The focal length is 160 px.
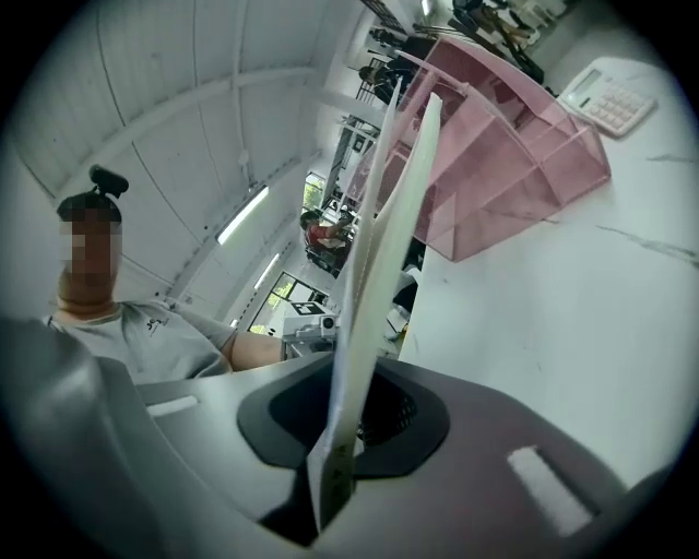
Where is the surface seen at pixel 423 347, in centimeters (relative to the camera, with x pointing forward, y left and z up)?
(27.8, -13.4, -13.6)

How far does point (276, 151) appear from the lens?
2549 mm

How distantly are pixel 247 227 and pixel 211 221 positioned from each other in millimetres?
1113

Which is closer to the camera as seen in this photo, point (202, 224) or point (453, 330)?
point (453, 330)

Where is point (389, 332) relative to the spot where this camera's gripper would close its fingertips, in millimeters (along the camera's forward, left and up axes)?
(811, -229, -284)

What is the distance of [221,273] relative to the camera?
2945 millimetres

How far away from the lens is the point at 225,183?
6.236ft

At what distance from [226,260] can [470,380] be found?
3.913 m

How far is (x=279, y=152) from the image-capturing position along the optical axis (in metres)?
2.632

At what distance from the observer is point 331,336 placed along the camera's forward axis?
25.7 cm

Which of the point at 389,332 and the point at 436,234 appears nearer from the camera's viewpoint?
the point at 436,234

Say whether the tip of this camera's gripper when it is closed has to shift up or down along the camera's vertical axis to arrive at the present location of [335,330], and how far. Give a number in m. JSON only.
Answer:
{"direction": "down", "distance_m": 0.039}

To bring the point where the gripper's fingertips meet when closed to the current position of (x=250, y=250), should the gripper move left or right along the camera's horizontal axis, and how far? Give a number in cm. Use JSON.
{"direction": "left", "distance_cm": 250.3}

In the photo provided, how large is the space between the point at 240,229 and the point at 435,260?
11.881ft

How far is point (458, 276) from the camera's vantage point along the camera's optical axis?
28.6cm

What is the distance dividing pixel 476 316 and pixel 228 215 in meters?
3.297

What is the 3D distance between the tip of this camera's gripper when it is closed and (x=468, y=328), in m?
0.212

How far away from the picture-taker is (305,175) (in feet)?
12.587

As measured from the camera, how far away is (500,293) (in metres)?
0.184

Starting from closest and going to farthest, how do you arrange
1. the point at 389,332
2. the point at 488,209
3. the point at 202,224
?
the point at 488,209, the point at 389,332, the point at 202,224

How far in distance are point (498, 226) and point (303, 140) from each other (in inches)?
158.97

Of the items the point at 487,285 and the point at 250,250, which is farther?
the point at 250,250

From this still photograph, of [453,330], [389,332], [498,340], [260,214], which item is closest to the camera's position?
[498,340]

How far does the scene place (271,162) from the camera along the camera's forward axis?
2619 mm

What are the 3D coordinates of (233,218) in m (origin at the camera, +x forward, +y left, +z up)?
(2.037, 1.710, 0.808)

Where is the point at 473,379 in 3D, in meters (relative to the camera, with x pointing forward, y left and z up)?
(0.160, -0.155, -0.133)

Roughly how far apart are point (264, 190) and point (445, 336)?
3.062 metres
